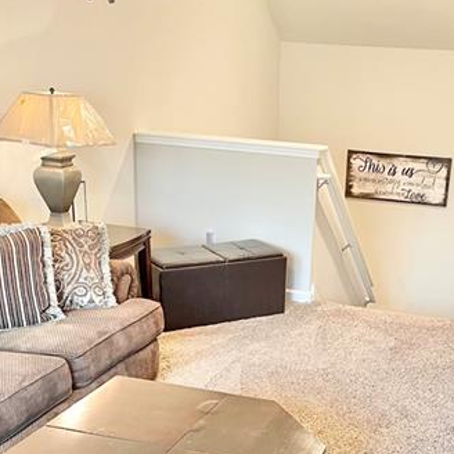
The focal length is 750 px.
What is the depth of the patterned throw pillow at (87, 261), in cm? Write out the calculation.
Edges: (77, 222), (89, 309)
Actual span ≈ 39.3 cm
Apparent span = √((89 − 77)² + (309 − 222)²) = 88 px
Distance from the camera = focal length × actual span / apparent span = 750 × 39.3 / 88 = 334.9 cm
